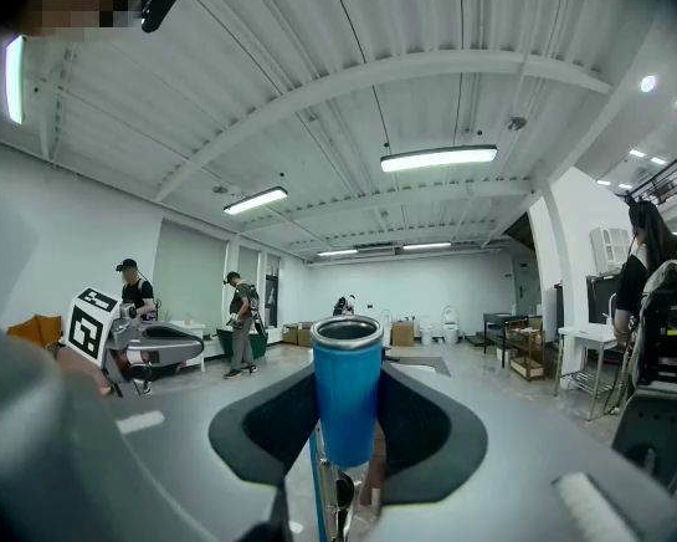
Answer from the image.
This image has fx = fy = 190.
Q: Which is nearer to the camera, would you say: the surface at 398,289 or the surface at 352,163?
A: The surface at 352,163.
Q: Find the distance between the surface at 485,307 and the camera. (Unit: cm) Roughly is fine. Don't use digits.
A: Four hundred sixty centimetres.
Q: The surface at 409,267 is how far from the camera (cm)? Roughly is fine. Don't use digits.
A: Five hundred fifty-two centimetres.
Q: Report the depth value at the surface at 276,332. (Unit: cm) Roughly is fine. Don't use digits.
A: Five hundred forty-two centimetres.
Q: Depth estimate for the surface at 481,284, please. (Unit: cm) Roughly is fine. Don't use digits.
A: Four hundred sixty-nine centimetres.
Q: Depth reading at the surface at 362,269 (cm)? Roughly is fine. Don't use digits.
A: Six hundred seven centimetres.
